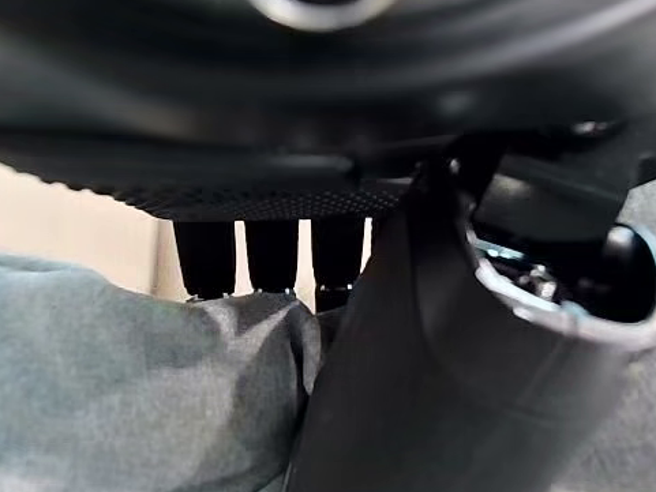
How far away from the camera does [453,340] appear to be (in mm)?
60

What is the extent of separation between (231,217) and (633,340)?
0.072 m

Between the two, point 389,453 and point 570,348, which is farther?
point 389,453

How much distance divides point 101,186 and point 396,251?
0.049 meters

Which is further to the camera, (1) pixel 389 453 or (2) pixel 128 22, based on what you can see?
(1) pixel 389 453

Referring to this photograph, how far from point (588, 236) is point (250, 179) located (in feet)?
0.170

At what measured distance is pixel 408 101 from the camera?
53 mm

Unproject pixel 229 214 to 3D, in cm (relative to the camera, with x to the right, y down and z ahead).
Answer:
(-2.1, -0.7, 8.9)

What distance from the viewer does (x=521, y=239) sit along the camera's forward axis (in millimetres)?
63

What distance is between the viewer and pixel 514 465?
6.5 centimetres

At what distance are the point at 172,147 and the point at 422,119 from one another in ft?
0.115

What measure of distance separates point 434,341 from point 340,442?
0.114ft

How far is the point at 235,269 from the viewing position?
0.424 ft

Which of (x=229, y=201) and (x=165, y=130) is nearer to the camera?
(x=165, y=130)

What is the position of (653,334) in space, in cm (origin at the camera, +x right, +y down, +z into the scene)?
(4.2, 1.2, 5.5)

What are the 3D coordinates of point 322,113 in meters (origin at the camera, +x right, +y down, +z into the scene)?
(-0.001, -0.017, 0.054)

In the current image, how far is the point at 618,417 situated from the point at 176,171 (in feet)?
0.403

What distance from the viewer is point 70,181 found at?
64 mm

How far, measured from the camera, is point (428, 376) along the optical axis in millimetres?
64

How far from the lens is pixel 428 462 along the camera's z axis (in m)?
0.071

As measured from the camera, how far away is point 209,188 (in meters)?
0.072
